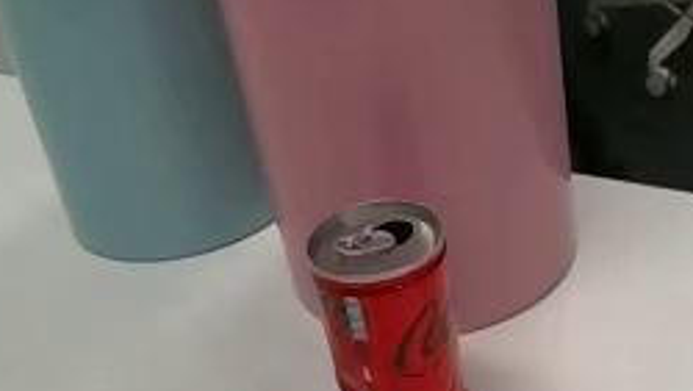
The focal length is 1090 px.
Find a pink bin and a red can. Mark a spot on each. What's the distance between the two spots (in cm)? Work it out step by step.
Pink bin: at (400, 1), depth ≈ 43.8 cm
Red can: at (383, 289), depth ≈ 38.4 cm
Gap in the image plane ≈ 10.6 cm
Depth gap = 43.8 - 38.4 = 5.4 cm
Distance = √(gap in the image plane² + depth gap²) = √(10.6² + 5.4²) = 11.9 cm
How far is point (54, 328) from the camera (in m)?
0.571
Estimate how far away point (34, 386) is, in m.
0.529
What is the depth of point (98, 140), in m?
0.584
